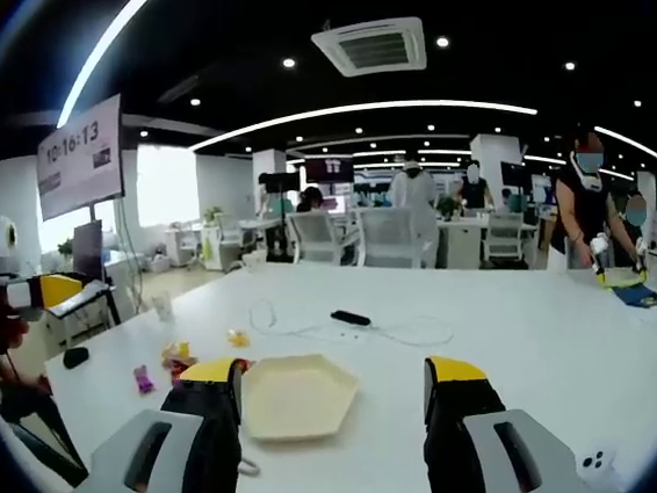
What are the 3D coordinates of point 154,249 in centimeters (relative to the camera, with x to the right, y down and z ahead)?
(-364.4, 7.1, 422.9)

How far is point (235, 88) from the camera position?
3017 mm

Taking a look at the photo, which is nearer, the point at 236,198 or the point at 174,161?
the point at 174,161

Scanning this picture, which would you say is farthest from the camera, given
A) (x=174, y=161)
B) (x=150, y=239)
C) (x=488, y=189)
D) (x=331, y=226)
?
(x=174, y=161)

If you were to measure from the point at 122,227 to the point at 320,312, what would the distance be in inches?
191.82

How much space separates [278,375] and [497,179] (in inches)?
229.25

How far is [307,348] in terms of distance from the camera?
1.731 feet

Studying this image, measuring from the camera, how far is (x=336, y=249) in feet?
7.158

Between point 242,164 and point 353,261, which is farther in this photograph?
point 242,164

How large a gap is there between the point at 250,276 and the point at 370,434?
0.938 m

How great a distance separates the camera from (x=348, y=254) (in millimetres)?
2388

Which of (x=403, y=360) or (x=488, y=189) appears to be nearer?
(x=403, y=360)

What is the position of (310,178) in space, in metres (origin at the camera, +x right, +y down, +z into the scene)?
(-0.222, -0.840, 2.931)

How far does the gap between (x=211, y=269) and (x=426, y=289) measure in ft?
13.179

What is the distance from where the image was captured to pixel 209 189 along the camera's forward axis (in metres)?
5.513

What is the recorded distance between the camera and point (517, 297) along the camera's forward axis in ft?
2.079

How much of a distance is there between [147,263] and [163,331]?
4.498 m

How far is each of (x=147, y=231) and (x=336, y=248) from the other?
167.94 inches

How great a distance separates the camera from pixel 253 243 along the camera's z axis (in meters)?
4.185

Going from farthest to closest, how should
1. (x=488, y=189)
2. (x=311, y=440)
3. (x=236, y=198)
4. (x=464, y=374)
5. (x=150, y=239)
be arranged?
1. (x=236, y=198)
2. (x=150, y=239)
3. (x=488, y=189)
4. (x=311, y=440)
5. (x=464, y=374)

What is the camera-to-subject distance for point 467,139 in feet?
16.253

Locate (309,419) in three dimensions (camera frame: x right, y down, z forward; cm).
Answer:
(-3.1, 26.9, 31.3)

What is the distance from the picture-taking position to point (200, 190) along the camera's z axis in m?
5.262
